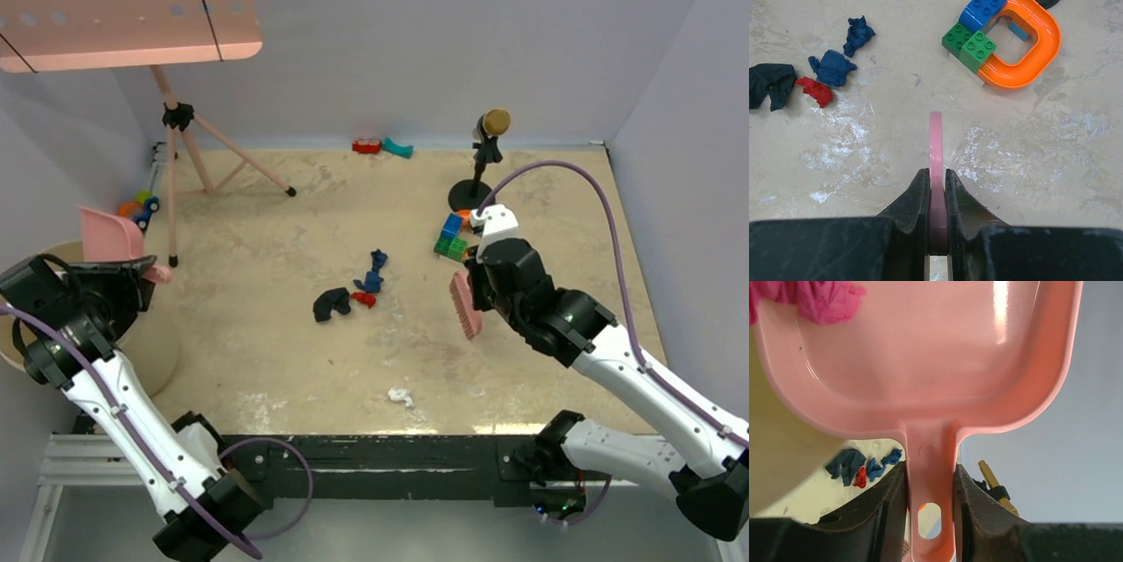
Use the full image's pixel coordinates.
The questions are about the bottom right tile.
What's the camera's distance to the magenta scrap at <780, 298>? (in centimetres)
11.4 cm

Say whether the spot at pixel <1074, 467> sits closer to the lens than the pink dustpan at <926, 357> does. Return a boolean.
False

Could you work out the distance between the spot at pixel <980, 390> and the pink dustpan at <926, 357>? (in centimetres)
3.6 cm

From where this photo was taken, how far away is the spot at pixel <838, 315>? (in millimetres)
125 mm

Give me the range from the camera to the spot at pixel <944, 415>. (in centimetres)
13.3 cm

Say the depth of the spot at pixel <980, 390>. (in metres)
0.145 m

